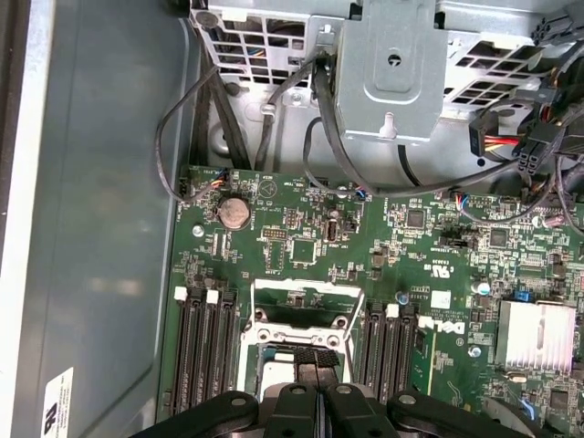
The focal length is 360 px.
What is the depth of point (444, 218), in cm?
24.6
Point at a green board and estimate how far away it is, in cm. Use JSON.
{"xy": [386, 251], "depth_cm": 24.5}
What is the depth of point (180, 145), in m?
0.24
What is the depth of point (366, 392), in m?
0.11
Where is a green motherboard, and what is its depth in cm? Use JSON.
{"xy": [441, 296], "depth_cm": 24.5}
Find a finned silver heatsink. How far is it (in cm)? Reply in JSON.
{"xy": [536, 332], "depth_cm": 23.5}
